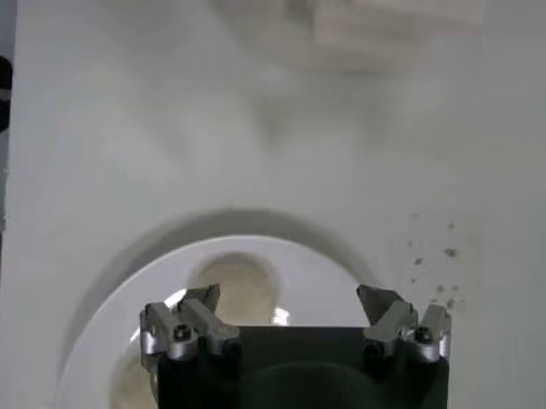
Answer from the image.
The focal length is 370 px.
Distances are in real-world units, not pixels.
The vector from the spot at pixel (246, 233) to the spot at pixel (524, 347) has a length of 344 millimeters.
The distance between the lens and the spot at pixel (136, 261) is 343 millimeters.
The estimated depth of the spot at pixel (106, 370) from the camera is 320 millimeters.
